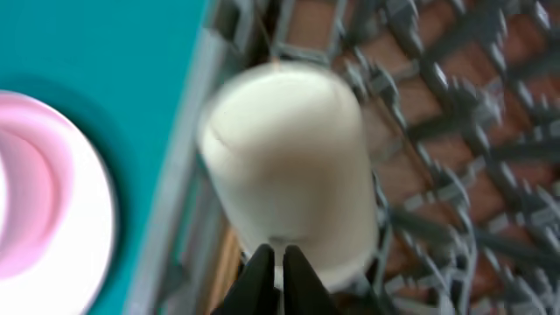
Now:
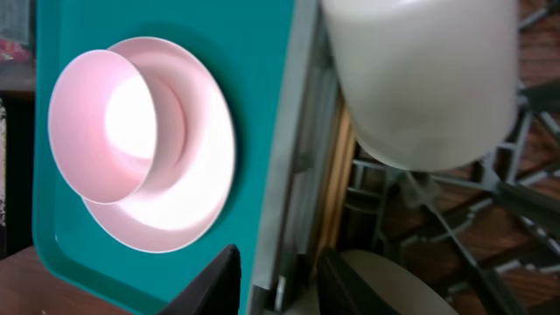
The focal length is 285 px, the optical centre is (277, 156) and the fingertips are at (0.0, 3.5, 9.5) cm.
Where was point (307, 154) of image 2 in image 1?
[185, 265]
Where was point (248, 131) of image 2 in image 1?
[133, 210]
